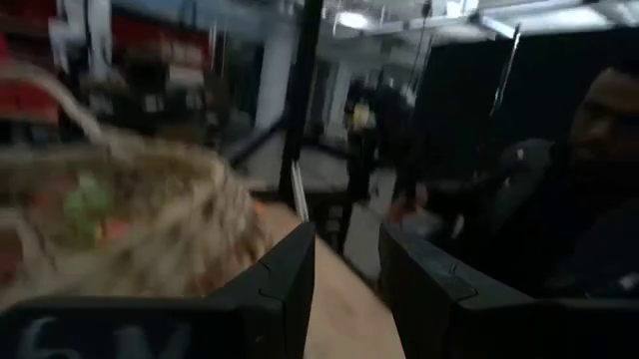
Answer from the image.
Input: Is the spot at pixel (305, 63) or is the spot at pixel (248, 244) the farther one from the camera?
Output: the spot at pixel (305, 63)
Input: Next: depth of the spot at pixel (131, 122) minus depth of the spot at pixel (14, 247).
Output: about 23.3 centimeters
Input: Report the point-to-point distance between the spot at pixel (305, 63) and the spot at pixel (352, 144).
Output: about 27.2 centimeters
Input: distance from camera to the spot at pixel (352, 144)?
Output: about 92.0 centimeters
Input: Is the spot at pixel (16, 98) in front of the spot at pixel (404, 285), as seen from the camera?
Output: no
